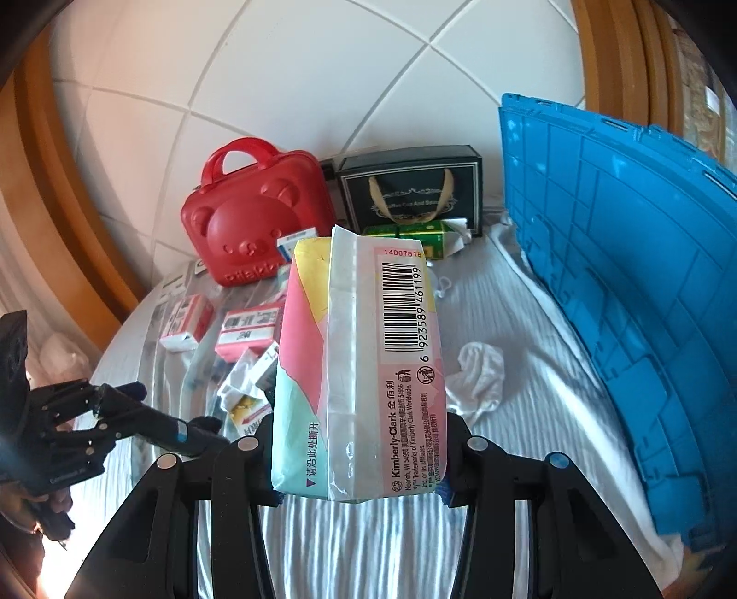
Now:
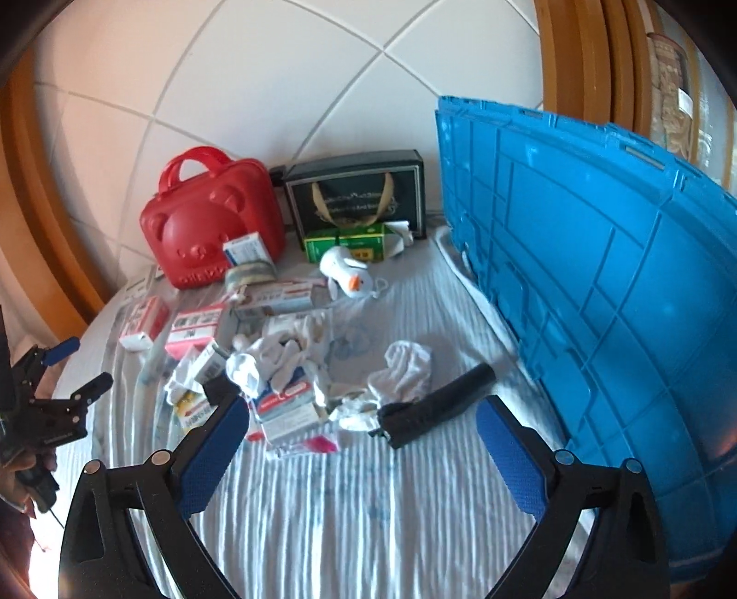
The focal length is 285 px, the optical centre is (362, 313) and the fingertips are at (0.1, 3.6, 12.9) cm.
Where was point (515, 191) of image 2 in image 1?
[599, 200]
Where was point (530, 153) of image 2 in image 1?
[617, 165]
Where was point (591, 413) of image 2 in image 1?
[663, 414]
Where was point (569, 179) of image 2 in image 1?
[658, 197]
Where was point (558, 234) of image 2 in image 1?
[645, 247]
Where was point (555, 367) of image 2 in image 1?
[631, 371]
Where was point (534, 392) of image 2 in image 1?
[600, 394]
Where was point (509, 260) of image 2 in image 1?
[589, 266]
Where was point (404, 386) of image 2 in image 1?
[481, 390]
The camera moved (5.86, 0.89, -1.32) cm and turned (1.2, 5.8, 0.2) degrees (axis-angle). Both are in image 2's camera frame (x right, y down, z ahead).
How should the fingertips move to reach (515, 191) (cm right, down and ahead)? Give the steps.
In image 1: (599, 200)
Lens distortion: too large to triangulate
Depth ≈ 20.8 cm
Right of the camera ≈ 13.4 cm
Down from the camera ≈ -10.7 cm
Offset = (right, down, depth) - fingertips = (13.4, -10.7, 20.8) - (0.1, 3.6, 12.9) = (13.3, -14.3, 7.9) cm
Between the fingers? no
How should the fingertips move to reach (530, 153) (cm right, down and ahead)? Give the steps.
In image 1: (617, 165)
Lens distortion: too large to triangulate
Depth ≈ 16.8 cm
Right of the camera ≈ 13.1 cm
Down from the camera ≈ -12.5 cm
Offset = (right, down, depth) - fingertips = (13.1, -12.5, 16.8) - (0.1, 3.6, 12.9) = (13.0, -16.1, 3.9) cm
Between the fingers? no
